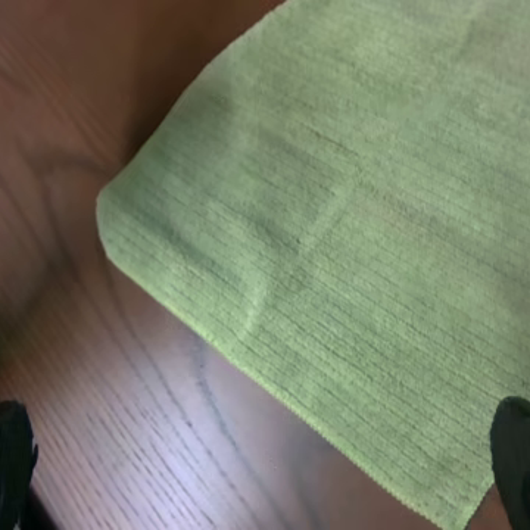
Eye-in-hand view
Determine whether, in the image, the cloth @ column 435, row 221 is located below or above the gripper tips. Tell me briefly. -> The cloth @ column 435, row 221 appears above the gripper tips in the image.
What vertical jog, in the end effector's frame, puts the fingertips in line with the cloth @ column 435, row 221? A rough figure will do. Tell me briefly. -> Shift 24 millimeters down.
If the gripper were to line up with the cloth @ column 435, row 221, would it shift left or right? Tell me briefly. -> Right.
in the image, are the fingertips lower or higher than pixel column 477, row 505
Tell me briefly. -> The fingertips are higher in the image.
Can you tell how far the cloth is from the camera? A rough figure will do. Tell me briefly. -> The camera is 282 millimeters from the cloth.
